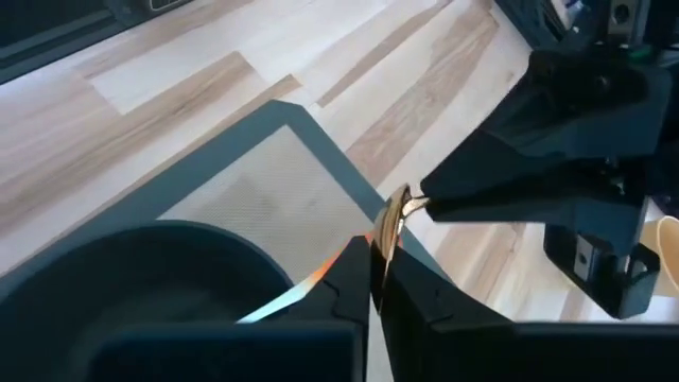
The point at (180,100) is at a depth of 26.7 centimetres.
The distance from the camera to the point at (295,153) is 29.9 centimetres.
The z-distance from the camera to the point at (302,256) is 27.6 centimetres.
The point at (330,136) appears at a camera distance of 32.0 centimetres.
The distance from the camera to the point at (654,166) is 12.2 centimetres.
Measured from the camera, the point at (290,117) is 30.6 centimetres away.
